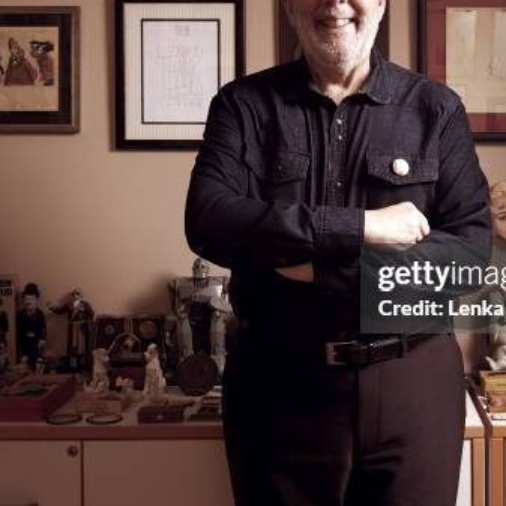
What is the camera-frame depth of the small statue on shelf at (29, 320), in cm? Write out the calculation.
Edges: (31, 282), (31, 369)
Real size across the line of sight ≈ 24.1 cm
Size in the image = 369 - 282 = 87 px
Focal length ≈ 780 px
Distance = focal length × real size / size in the image = 780 × 24.1 / 87 = 216.1 cm
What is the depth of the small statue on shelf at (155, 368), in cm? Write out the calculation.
Edges: (156, 343), (153, 400)
Real size across the line of sight ≈ 14.5 cm
Size in the image = √((156 - 153)² + (400 - 343)²) = 57 px
Distance = focal length × real size / size in the image = 780 × 14.5 / 57 = 198.4 cm
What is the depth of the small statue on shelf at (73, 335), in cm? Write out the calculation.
Edges: (68, 292), (81, 371)
Real size across the line of sight ≈ 22.3 cm
Size in the image = √((81 - 68)² + (371 - 292)²) = 80 px
Distance = focal length × real size / size in the image = 780 × 22.3 / 80 = 217.4 cm
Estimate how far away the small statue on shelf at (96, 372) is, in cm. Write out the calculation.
Edges: (103, 348), (96, 392)
Real size across the line of sight ≈ 11.3 cm
Size in the image = √((103 - 96)² + (392 - 348)²) = 45 px
Distance = focal length × real size / size in the image = 780 × 11.3 / 45 = 195.9 cm
